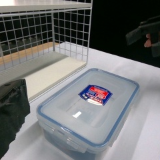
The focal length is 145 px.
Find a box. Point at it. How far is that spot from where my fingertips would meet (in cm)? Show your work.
Where the fingertips would meet: at (97, 89), depth ≈ 11.4 cm
Box: at (87, 107), depth ≈ 23.4 cm
Forward = object depth − fingertip depth = 23.4 − 11.4 = 12.0 cm
Right of the fingertips ≈ -0.6 cm
Down from the fingertips ≈ 3.7 cm
Straight-line distance = √(forward² + right² + down²) = √(12.0² + (-0.6)² + 3.7²) = 12.6 cm
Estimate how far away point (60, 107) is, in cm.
23.1
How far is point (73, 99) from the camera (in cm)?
24.8
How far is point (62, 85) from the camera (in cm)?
40.2
